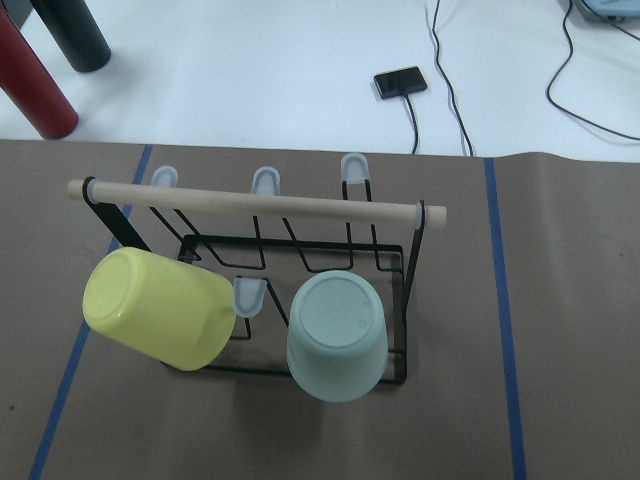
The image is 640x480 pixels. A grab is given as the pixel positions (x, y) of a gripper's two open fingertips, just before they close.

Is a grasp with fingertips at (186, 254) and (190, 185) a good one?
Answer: Yes

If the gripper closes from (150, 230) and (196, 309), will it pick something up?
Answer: No

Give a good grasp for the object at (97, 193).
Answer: [[192, 253], [269, 193]]

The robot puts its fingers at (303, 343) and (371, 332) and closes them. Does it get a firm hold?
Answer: No

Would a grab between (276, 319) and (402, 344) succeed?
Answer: Yes

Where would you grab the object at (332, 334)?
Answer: [[274, 343], [399, 333]]

